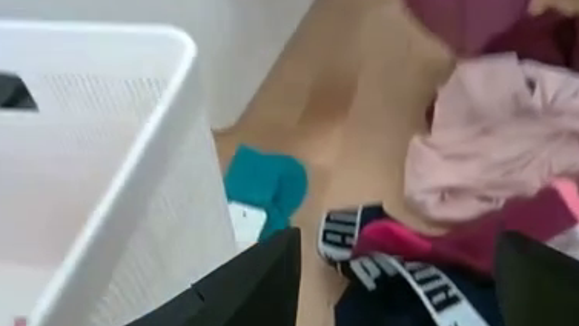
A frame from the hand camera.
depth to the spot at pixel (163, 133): 19.1 centimetres.
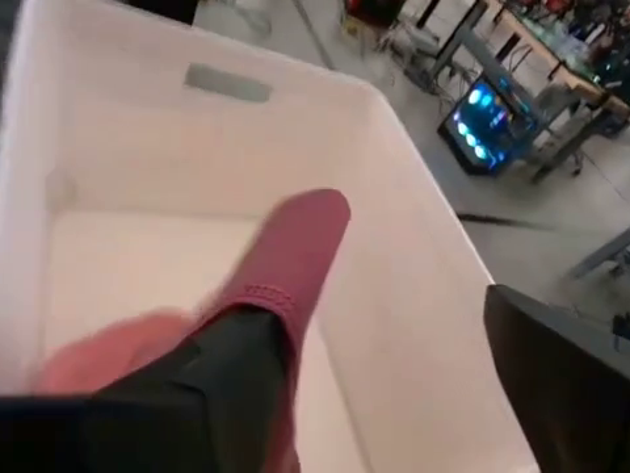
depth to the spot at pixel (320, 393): 43.6 centimetres.
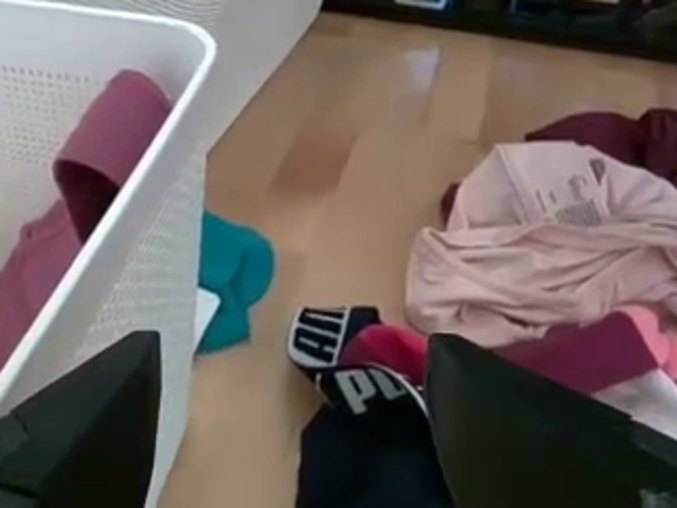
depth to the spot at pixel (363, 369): 32.6 centimetres.
